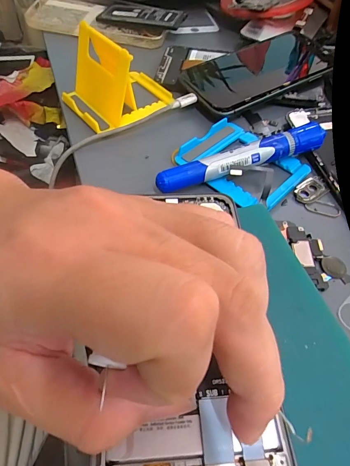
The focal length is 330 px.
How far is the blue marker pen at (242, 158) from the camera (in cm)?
23.7
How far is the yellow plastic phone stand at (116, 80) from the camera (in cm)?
27.0
